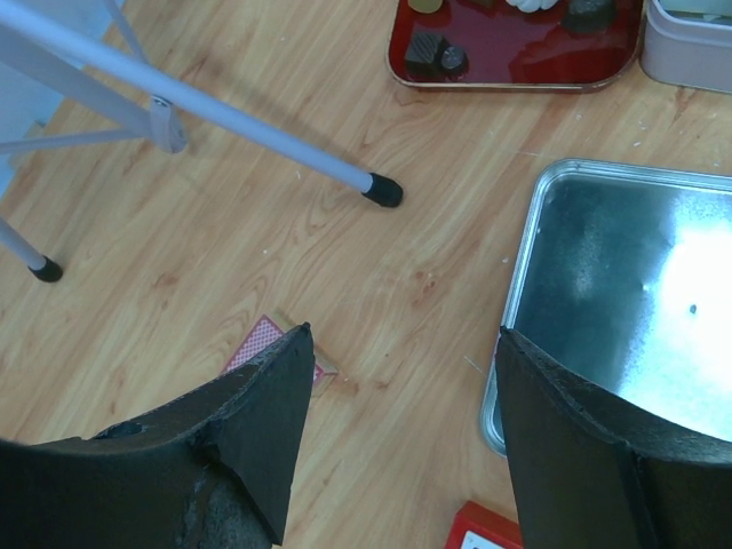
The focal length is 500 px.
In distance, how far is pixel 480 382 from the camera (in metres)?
0.31

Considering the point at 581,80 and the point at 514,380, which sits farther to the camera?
the point at 581,80

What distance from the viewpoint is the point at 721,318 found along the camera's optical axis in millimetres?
256

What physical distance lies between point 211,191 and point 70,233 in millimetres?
161

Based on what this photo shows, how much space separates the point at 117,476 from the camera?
0.05m

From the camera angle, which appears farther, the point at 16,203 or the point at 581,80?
the point at 16,203

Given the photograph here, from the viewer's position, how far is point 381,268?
347 millimetres

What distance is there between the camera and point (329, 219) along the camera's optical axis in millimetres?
371

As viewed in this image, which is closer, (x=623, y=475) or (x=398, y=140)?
(x=623, y=475)

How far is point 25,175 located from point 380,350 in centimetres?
42.4

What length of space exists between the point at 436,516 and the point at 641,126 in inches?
10.78

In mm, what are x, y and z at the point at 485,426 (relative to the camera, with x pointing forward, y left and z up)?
(297, -73, -93)

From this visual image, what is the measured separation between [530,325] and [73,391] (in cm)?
38.9

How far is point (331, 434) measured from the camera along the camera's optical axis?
13.43 inches

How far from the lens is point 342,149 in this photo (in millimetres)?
377

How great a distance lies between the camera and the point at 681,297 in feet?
0.87

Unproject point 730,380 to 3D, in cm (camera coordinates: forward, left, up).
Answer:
(24.9, -19.7, -5.7)

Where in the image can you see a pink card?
(259,339)
